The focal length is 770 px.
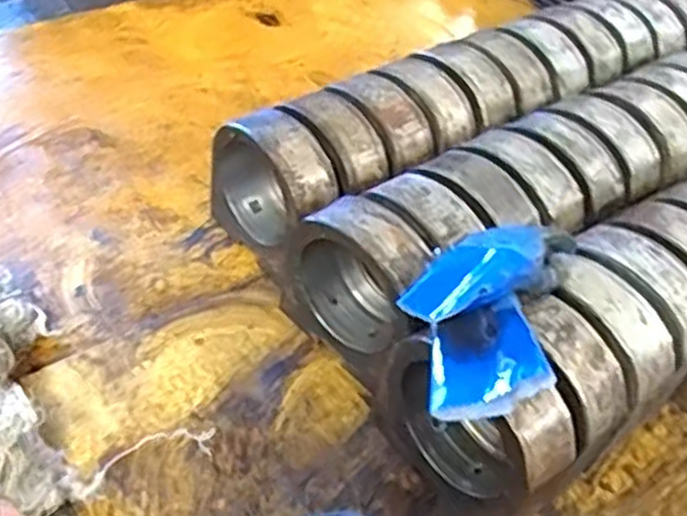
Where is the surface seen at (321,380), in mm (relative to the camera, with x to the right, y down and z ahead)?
(-33, 177, 1127)

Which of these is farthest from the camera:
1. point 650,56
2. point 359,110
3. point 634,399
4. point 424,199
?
point 650,56

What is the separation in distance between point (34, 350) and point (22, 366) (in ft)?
0.093

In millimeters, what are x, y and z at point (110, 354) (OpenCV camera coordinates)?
(-335, 139, 1101)

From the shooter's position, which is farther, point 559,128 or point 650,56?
point 650,56

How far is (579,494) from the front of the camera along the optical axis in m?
1.070

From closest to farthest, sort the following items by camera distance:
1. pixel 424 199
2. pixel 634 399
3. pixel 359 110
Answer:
1. pixel 634 399
2. pixel 424 199
3. pixel 359 110

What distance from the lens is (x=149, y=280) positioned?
3.968 ft

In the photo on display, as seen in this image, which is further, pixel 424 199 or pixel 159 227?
pixel 159 227

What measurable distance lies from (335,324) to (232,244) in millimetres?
255

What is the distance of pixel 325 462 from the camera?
3.417 ft

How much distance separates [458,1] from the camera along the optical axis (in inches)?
79.74

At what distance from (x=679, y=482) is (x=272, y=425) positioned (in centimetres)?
56.0

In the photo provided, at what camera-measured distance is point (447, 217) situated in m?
1.053

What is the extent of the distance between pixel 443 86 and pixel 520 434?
608 mm

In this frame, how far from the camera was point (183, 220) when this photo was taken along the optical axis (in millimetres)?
1312

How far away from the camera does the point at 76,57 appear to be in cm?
153.7

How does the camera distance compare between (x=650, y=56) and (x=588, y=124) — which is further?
(x=650, y=56)

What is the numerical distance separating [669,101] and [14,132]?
1.151m

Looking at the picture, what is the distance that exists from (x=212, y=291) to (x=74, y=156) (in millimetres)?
393

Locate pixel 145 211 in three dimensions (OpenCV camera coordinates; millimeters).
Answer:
(-341, -80, 1312)

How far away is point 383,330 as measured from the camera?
112.3 cm

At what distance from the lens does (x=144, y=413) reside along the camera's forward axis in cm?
104.4
